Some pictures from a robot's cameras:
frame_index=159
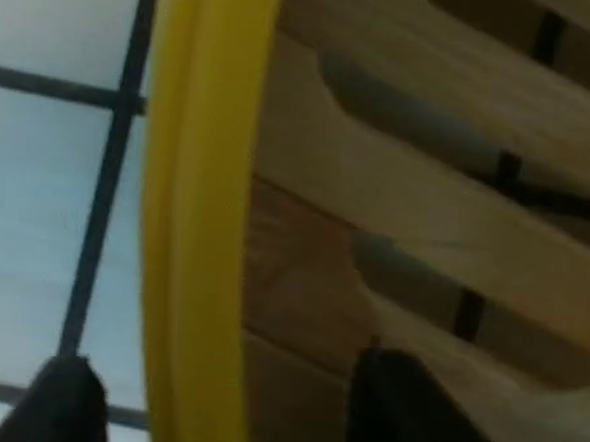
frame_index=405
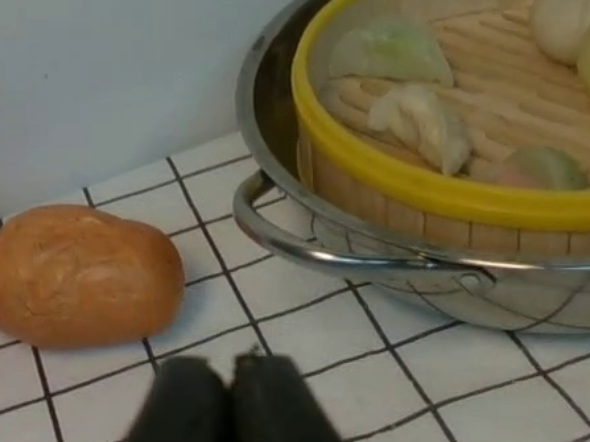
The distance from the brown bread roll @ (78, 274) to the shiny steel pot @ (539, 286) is 7.3 in.
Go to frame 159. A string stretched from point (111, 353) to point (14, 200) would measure 0.8 in.
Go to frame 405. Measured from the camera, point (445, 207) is 18.4 in away.
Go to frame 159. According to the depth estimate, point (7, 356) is 5.4 in from the camera.
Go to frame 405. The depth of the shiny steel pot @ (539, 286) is 18.1 in.
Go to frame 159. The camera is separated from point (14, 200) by 5.3 in.
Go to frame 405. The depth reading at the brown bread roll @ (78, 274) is 19.6 in.
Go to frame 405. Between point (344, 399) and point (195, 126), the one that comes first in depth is point (344, 399).
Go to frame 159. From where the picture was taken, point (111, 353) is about 5.5 in away.
